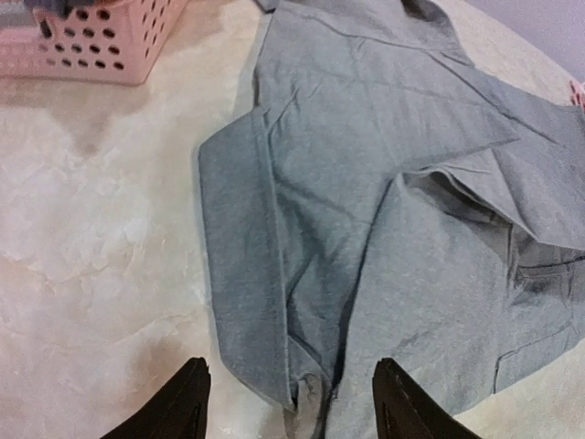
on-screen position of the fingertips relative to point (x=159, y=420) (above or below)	above
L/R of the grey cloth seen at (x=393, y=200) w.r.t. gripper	right
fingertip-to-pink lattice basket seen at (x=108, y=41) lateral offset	left 11 cm
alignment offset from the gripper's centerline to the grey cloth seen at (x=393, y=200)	right 6 cm; up 2 cm
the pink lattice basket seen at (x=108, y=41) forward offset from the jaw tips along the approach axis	12 cm
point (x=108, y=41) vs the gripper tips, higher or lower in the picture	higher
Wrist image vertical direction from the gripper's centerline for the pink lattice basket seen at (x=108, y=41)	up
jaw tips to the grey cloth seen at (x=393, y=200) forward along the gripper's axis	10 cm
